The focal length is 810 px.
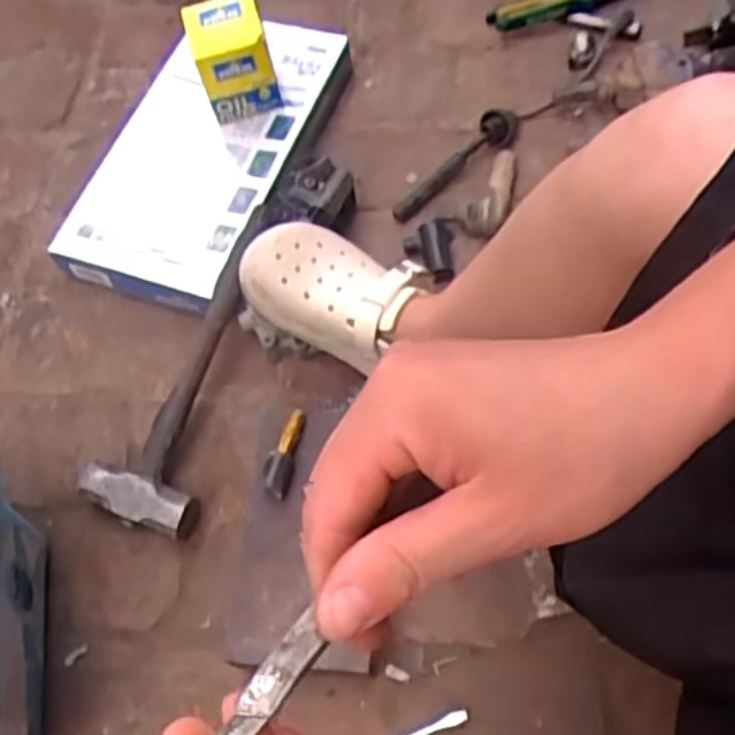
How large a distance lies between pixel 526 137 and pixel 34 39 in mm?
602

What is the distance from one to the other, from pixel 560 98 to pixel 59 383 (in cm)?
62.4

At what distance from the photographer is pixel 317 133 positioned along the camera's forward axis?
3.169ft

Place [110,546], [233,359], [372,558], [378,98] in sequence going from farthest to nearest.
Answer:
1. [378,98]
2. [233,359]
3. [110,546]
4. [372,558]

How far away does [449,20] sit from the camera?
3.205 feet

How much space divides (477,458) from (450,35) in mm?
862

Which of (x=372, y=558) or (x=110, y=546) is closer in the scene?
(x=372, y=558)

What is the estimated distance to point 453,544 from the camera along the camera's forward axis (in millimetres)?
220

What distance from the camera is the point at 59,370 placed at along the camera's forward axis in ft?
2.689

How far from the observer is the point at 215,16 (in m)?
0.805

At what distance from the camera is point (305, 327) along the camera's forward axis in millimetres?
731

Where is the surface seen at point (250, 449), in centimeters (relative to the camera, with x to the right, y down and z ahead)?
(-11.2, 7.8, 77.1)

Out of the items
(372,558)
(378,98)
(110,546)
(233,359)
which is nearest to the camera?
(372,558)

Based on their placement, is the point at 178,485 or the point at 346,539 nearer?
the point at 346,539

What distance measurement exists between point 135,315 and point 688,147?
2.078ft

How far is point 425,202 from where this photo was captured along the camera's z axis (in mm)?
880

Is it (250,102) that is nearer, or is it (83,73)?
(250,102)

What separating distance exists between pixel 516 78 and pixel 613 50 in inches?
4.64

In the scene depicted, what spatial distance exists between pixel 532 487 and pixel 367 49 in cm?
84.4

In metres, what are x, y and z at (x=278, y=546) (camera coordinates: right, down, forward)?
(-0.074, 0.148, 0.668)

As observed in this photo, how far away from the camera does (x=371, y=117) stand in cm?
94.6

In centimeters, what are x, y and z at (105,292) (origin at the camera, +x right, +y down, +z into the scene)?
(-27.4, -7.9, 84.4)

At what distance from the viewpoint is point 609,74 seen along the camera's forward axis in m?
0.895
